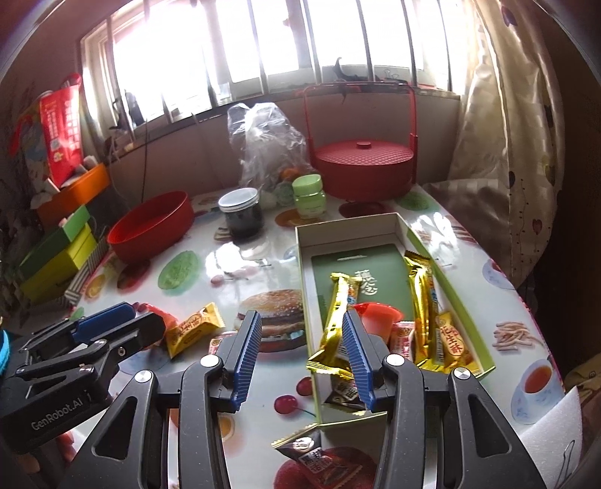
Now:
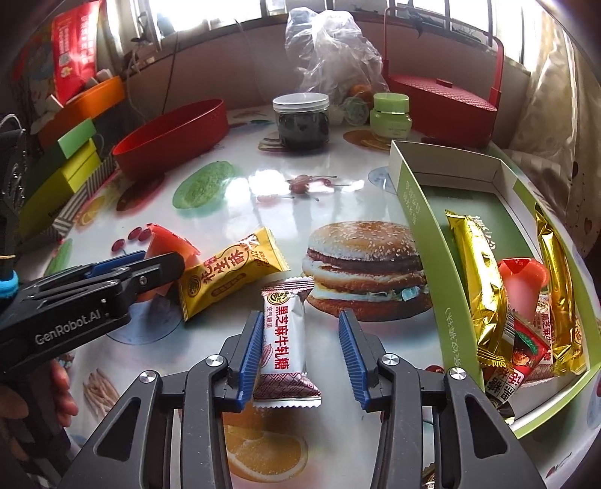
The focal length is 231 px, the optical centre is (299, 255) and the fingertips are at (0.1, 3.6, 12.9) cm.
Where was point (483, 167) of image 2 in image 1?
[380, 224]
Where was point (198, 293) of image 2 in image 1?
[177, 342]
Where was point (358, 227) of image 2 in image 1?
[270, 295]
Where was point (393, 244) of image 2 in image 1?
[290, 304]
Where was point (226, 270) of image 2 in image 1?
[190, 328]
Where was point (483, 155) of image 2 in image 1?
[380, 214]
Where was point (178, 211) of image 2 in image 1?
[162, 291]
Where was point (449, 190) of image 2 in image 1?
[346, 252]
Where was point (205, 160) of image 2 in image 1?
[177, 249]
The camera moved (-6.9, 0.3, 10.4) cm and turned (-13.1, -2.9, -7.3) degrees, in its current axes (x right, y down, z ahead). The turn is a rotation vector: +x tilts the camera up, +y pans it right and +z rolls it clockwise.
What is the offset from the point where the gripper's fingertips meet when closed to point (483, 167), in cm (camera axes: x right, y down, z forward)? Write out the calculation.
Same point in image 1: (380, 224)
Lens distortion: too large to triangulate
Estimated depth ≈ 18.7 cm
Right of the camera ≈ 20.9 cm
Down from the camera ≈ -10.0 cm
Offset = (right, down, depth) - fingertips = (20.9, -10.0, 18.7) - (0.1, 3.6, 12.9) = (20.8, -13.6, 5.8) cm
Would closing now pinch that exact spot? no
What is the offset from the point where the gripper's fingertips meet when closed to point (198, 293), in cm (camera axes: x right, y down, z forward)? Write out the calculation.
Same point in image 1: (177, 342)
Lens distortion: too large to triangulate
Estimated depth ≈ 13.6 cm
Right of the camera ≈ -6.4 cm
Down from the camera ≈ 2.4 cm
Offset = (right, down, depth) - fingertips = (-6.4, 2.4, 13.6) - (0.1, 3.6, 12.9) = (-6.5, -1.2, 0.7) cm
Would closing now pinch that exact spot? no
